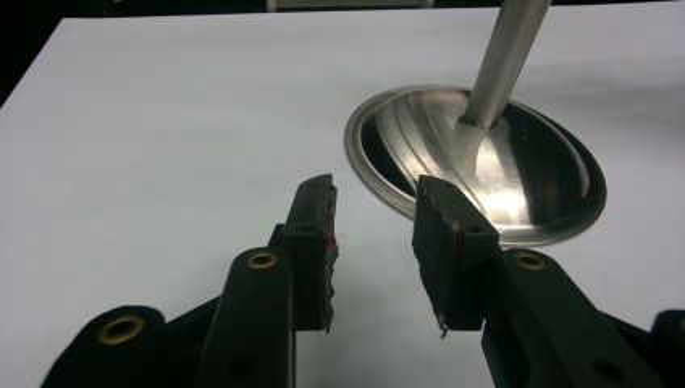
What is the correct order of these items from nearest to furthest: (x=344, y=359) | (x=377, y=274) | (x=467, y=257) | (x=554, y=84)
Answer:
(x=467, y=257)
(x=344, y=359)
(x=377, y=274)
(x=554, y=84)

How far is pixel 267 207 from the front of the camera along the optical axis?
6.36 inches

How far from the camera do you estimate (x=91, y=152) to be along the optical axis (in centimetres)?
18.1

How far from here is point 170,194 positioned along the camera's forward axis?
16.3 centimetres

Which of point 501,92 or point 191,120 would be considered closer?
point 501,92

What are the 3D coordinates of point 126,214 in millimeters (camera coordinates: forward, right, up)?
(153, -94, -9)

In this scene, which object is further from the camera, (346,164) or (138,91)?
(138,91)

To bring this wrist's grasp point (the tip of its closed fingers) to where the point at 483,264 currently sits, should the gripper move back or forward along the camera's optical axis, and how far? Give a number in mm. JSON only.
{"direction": "back", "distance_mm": 40}

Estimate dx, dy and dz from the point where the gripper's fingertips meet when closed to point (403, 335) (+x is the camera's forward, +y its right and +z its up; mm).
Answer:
(9, 11, -43)

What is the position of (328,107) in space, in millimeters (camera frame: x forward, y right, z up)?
(228, -8, 56)

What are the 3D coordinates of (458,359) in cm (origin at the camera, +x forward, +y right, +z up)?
(11.7, 3.9, -5.6)

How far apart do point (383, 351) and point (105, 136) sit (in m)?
0.18

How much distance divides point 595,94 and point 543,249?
0.19 meters

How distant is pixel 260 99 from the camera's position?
0.757 ft

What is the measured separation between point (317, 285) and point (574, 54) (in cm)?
36.9

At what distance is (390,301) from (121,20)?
0.34 meters

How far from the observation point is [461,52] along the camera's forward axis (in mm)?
311

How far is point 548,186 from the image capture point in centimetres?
17.9

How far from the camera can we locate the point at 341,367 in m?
0.11

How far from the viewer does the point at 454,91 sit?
24.2cm

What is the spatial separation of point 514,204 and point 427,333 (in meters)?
0.08

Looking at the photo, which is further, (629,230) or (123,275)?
(629,230)

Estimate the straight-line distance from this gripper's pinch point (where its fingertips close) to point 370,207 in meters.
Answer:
0.05

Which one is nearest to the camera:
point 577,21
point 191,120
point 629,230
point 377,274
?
point 377,274

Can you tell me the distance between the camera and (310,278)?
0.240 feet

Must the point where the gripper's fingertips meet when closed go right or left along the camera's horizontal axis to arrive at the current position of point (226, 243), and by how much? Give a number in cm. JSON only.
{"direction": "left", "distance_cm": 5.8}

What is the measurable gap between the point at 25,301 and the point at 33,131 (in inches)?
4.52
